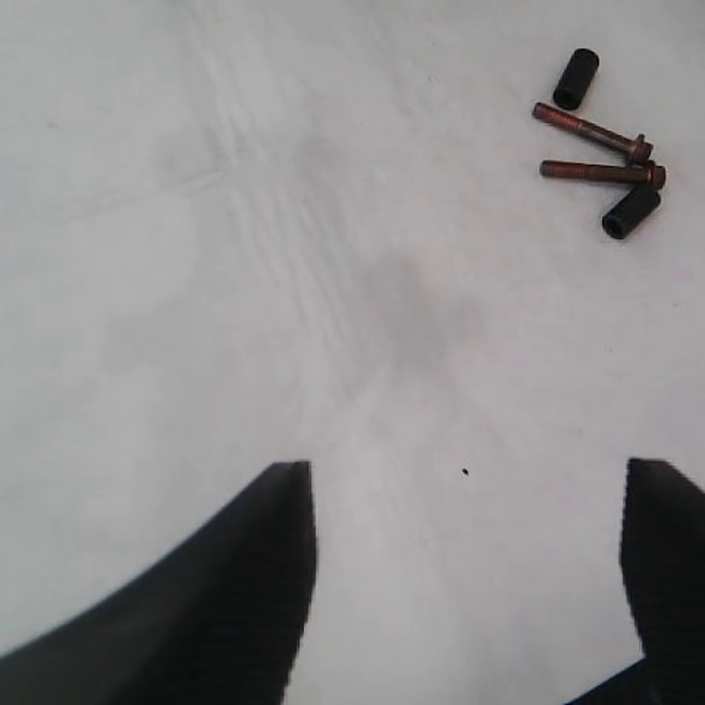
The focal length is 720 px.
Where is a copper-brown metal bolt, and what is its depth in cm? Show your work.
Position in the image: (638, 150)
Opposite edges: (539, 103), (649, 155)
Apparent size = sqrt((649 - 539)^2 + (155 - 103)^2) = 122 px
Actual size: about 7.1 cm
Depth = focal length * actual size / apparent size = 720 * 7.1 / 122 = 41.9 cm
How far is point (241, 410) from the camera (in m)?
0.35
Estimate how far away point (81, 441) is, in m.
0.33
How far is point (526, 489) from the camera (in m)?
0.37
